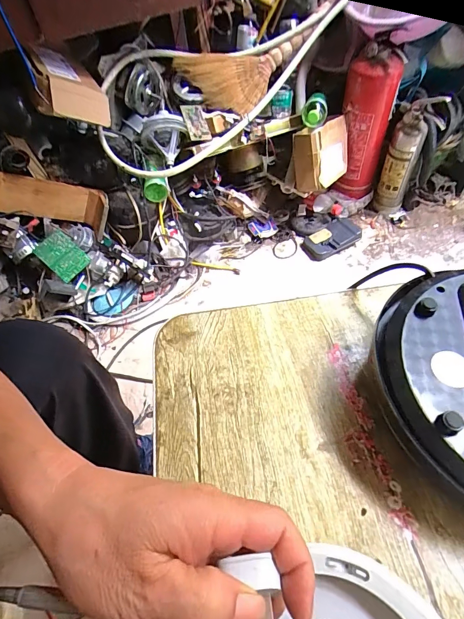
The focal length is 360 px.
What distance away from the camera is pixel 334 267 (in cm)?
111.9

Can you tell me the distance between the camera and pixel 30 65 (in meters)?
0.777

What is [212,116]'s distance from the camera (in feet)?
3.368

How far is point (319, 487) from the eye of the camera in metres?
0.290

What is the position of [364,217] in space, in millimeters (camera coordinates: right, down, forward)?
(458, -317, 1234)

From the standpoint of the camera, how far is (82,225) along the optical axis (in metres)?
1.053

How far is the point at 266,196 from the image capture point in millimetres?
1206

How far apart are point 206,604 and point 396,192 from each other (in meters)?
1.270

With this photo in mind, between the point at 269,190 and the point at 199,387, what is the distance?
962 millimetres

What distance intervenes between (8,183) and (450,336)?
1.049 meters

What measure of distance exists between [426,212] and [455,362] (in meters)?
1.143

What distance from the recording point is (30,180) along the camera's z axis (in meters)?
0.953

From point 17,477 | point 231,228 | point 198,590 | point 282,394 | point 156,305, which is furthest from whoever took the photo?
point 231,228

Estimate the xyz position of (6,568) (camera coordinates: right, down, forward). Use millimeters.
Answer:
(-427, 489, 674)

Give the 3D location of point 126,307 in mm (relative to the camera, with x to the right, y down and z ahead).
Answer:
(-307, -6, 1037)

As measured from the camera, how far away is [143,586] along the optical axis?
161mm

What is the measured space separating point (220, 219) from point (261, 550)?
3.314ft

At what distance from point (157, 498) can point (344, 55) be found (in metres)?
1.379

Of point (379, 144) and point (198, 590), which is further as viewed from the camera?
point (379, 144)

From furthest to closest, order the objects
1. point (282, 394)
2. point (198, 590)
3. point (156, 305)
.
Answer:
point (156, 305) → point (282, 394) → point (198, 590)

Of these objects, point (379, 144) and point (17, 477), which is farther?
point (379, 144)

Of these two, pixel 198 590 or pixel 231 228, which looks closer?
pixel 198 590

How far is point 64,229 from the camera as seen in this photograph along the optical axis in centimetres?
105.1
